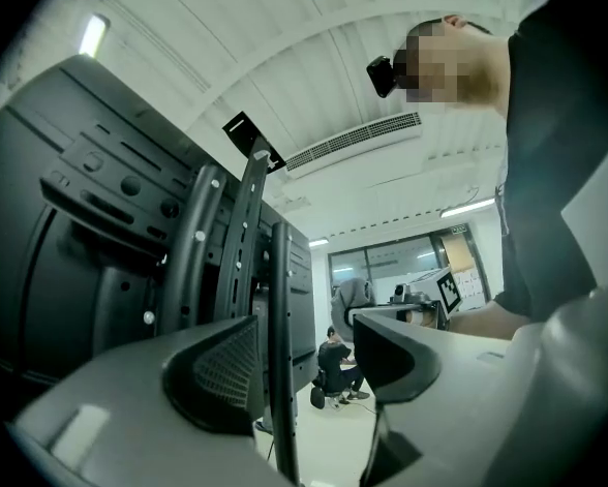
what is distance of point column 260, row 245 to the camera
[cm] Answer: Looks like 37.3 centimeters.
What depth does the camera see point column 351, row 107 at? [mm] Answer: 1159 millimeters.
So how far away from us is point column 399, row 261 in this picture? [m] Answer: The depth is 3.384 meters.
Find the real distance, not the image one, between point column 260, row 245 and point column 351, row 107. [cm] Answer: About 161.5 centimeters apart.
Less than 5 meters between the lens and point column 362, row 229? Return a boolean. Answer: True
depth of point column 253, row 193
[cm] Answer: 38.1 centimeters.
